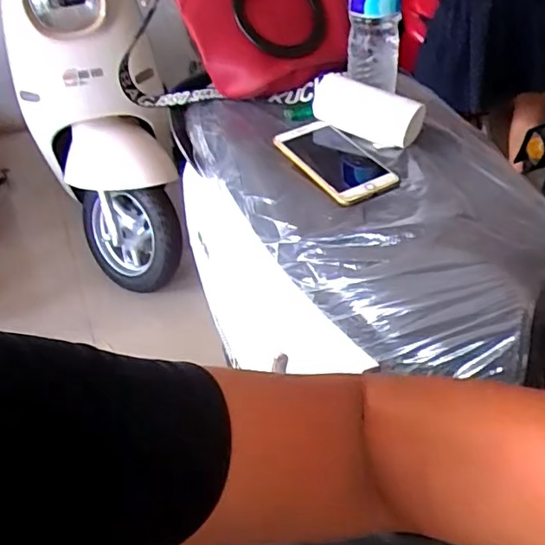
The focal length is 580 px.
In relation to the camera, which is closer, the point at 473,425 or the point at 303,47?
the point at 473,425

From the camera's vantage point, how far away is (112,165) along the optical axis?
5.566 ft

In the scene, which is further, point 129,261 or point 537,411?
point 129,261

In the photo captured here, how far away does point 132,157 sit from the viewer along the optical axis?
1706mm

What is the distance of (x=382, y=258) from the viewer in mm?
567

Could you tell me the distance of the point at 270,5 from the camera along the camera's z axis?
80.3 centimetres

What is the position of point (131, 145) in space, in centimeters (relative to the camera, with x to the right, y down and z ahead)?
(-41.7, -37.4, 169.8)

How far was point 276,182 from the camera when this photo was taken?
2.192ft

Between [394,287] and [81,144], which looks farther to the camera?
[81,144]

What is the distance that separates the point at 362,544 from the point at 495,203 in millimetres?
420

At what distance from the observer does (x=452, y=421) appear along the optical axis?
27.5 cm

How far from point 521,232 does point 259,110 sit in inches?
16.28

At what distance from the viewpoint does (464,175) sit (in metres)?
0.611

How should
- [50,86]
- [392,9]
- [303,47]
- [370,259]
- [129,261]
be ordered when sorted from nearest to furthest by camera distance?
[370,259] < [392,9] < [303,47] < [50,86] < [129,261]

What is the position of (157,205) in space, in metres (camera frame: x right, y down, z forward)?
(-0.342, -0.200, 1.717)

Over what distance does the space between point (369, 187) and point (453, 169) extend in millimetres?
95

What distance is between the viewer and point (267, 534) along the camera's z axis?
30.6 cm

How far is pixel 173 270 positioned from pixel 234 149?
114.3 centimetres

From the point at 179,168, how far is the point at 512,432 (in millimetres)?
1582

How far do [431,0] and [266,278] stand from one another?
4.682ft

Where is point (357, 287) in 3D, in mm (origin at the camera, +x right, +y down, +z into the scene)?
(85, 15, 578)

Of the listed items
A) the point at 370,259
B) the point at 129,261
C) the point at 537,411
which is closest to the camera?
the point at 537,411

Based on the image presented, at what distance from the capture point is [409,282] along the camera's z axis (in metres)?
0.542
